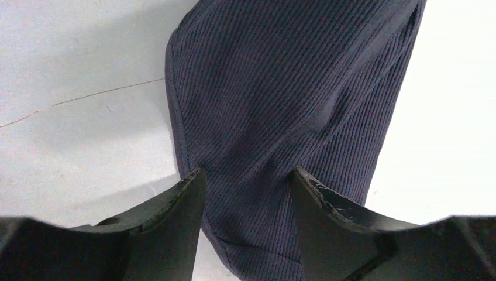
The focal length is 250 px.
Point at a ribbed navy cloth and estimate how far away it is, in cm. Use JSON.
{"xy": [285, 68], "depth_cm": 11.0}
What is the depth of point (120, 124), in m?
0.142
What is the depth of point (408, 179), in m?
0.172
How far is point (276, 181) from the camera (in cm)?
14.1
